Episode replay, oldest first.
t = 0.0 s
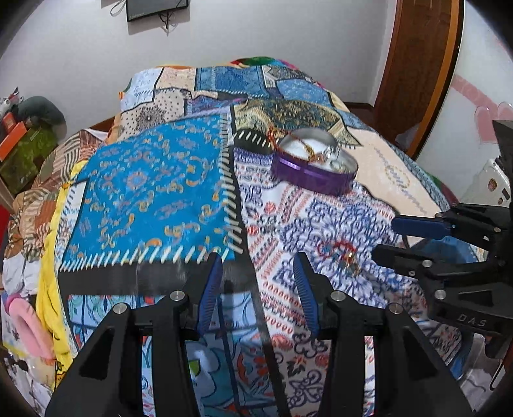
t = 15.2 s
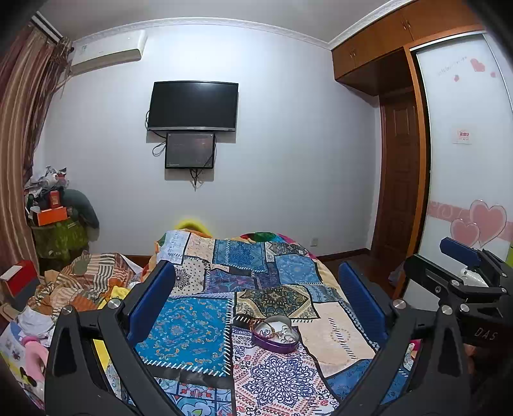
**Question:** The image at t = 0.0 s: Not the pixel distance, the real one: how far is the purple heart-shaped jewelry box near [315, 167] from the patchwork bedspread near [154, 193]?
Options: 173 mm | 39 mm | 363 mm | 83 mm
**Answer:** 173 mm

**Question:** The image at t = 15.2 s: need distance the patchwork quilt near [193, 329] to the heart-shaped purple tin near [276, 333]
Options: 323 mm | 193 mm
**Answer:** 193 mm

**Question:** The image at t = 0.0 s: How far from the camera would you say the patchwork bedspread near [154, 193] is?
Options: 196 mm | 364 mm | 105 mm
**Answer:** 196 mm

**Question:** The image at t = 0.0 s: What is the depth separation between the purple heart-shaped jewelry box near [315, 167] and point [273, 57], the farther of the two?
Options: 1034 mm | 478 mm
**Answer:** 1034 mm

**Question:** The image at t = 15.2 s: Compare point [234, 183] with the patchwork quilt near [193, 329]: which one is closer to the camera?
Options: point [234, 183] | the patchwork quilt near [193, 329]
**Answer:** the patchwork quilt near [193, 329]

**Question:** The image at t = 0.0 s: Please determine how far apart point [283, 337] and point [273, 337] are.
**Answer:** 7 mm.

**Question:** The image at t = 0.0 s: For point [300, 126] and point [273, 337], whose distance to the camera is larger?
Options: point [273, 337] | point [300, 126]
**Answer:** point [300, 126]

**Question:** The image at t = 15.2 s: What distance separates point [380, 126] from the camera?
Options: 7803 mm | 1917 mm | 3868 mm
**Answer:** 1917 mm

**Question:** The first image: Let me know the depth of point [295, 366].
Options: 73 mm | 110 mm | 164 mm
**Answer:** 110 mm

